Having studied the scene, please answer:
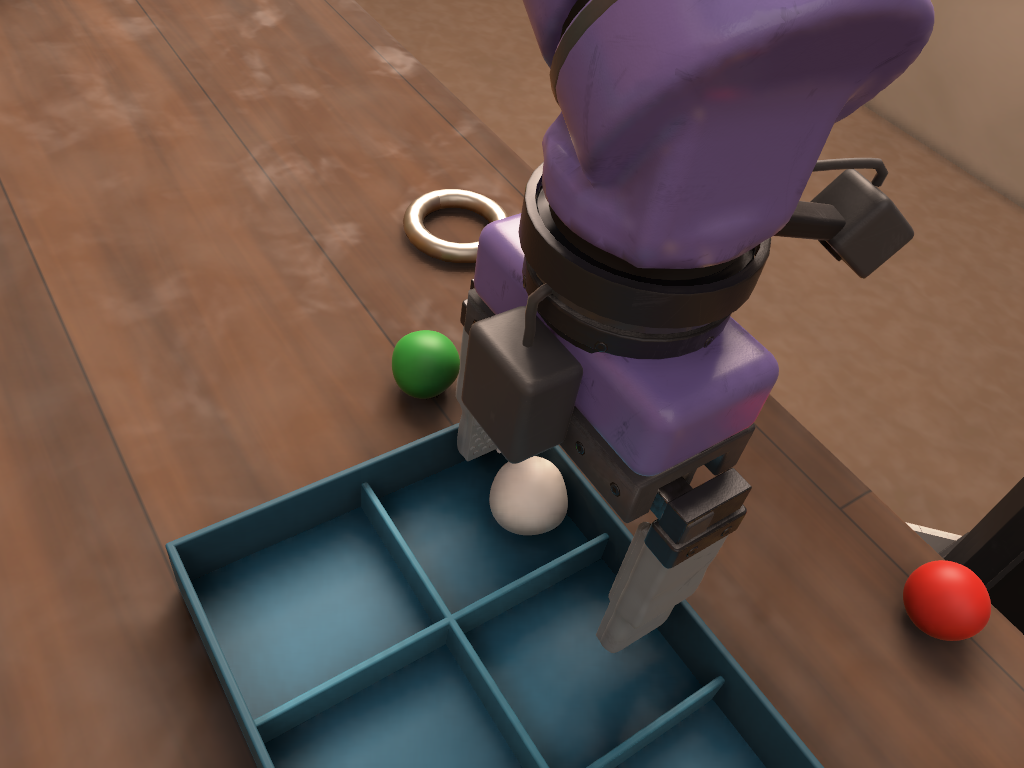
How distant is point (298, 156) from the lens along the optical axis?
0.541 meters

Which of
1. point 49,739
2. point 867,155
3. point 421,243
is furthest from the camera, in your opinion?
point 867,155

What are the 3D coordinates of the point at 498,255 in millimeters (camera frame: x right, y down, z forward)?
(-4, -40, 262)

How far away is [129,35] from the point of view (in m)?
0.616

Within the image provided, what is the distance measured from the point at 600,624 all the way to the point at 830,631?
0.113 meters

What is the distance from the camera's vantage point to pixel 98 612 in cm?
32.1

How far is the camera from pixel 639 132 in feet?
0.574

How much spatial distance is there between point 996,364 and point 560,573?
172.6 centimetres

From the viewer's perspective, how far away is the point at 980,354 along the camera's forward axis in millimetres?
1767

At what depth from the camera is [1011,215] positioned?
7.110ft

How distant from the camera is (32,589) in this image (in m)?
0.324

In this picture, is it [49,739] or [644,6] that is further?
[49,739]

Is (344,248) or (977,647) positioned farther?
(344,248)

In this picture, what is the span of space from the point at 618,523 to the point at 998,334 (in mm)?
1802

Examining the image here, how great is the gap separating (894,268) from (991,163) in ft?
1.913

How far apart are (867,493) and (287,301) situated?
314mm

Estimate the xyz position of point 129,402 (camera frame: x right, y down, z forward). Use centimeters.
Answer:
(-17.8, 0.9, 39.0)

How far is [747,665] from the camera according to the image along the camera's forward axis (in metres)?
0.343

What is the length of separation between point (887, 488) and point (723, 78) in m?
1.478

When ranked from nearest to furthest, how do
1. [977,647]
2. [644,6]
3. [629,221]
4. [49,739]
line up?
[644,6] → [629,221] → [49,739] → [977,647]

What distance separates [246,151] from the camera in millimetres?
537

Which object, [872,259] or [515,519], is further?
[515,519]

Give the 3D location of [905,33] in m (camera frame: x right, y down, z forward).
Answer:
(0.079, -0.071, 0.169)
